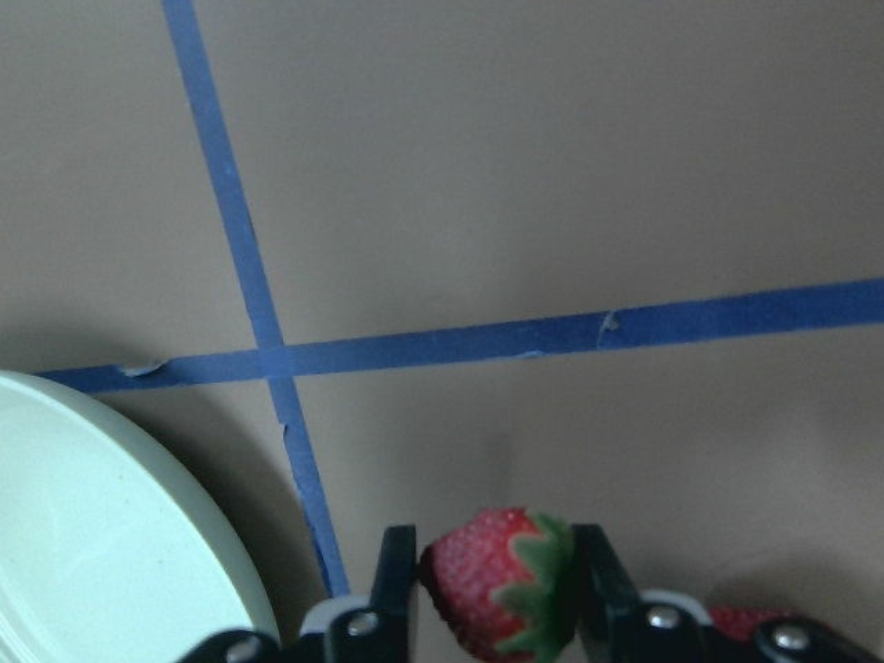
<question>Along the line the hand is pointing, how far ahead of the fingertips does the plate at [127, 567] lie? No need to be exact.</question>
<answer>For the fingertips to be even with the plate at [127, 567], the arm must advance 7 cm.</answer>
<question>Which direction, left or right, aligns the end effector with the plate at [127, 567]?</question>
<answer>Relative to the gripper, the plate at [127, 567] is on the left.</answer>
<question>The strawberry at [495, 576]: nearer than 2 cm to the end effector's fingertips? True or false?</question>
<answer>False.</answer>
